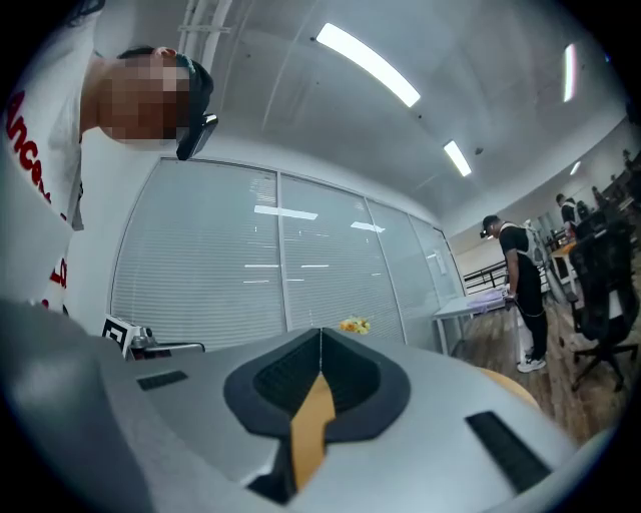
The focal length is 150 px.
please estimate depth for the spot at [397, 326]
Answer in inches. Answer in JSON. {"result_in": 48.9}
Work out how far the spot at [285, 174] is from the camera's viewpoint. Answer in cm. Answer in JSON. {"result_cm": 131.4}
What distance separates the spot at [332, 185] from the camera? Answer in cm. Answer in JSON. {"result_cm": 154.5}
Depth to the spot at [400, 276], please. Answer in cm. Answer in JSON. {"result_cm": 153.8}
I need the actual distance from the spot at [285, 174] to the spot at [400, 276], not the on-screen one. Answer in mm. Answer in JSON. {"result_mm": 1565}
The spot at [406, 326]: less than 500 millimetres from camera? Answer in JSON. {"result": false}
